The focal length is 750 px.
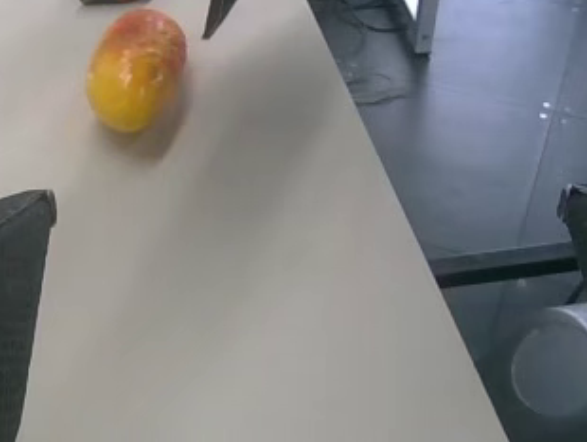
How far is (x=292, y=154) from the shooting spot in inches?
16.13

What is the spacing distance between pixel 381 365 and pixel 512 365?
181mm

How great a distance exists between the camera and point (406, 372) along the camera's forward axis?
320 mm

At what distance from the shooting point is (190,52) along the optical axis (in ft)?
1.571

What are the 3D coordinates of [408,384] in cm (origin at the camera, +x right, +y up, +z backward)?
(4.6, -6.6, -31.6)

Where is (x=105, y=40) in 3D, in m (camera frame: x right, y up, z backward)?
(-0.111, 0.106, -0.428)

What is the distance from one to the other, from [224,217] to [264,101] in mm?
96

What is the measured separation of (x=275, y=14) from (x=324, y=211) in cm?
19.3

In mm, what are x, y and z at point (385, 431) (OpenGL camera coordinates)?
(35, -81, -301)

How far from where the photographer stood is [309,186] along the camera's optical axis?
393 mm

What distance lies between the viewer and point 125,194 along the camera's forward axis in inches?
15.22

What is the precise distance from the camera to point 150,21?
435 millimetres

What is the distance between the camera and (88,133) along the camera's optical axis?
0.420 meters

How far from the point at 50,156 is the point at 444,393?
0.786ft

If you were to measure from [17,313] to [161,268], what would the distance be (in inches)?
10.71

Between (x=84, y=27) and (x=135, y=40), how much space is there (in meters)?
0.102

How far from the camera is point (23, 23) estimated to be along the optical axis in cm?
51.0

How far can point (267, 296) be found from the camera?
0.344 m
